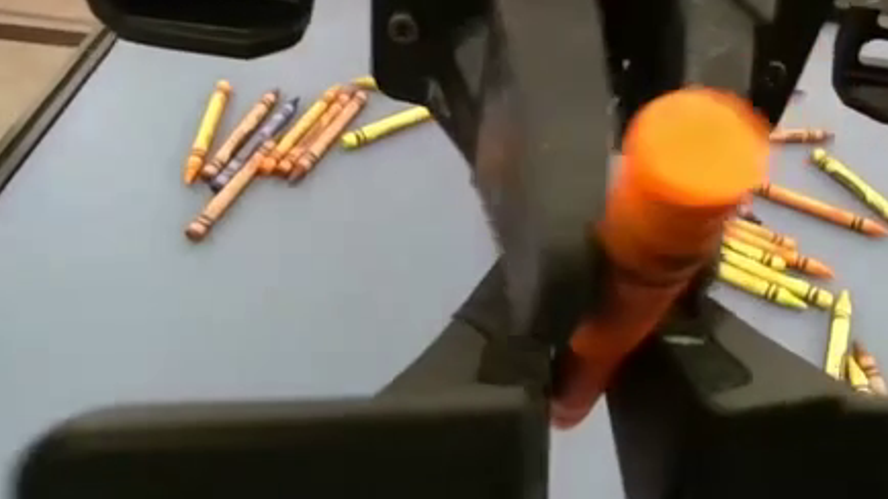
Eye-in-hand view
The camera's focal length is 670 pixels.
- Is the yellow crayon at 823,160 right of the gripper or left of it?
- right
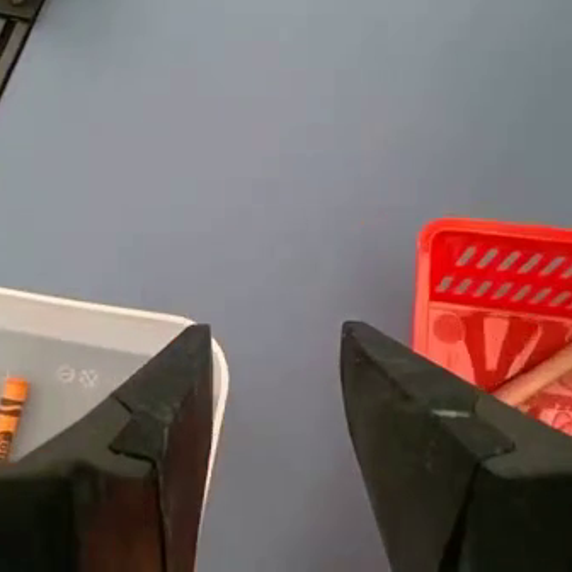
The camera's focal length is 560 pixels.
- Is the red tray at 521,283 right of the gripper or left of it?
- right
